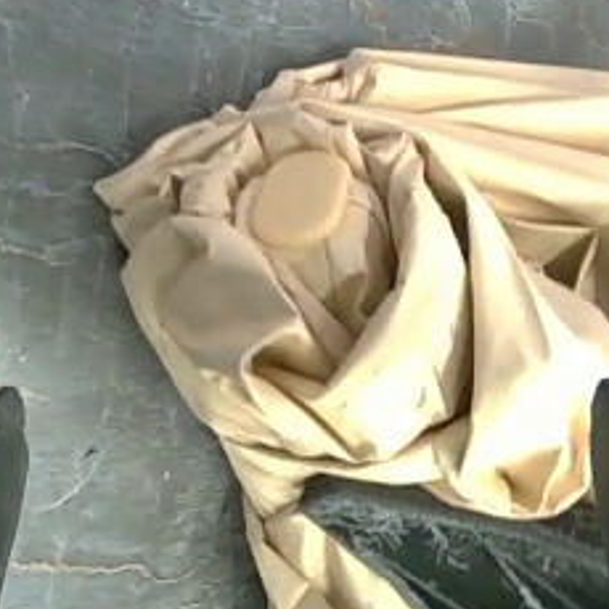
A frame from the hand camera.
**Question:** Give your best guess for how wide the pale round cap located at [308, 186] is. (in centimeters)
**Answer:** 1.6

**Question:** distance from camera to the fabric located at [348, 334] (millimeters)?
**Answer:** 177

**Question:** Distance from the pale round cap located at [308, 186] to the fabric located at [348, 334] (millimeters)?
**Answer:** 27

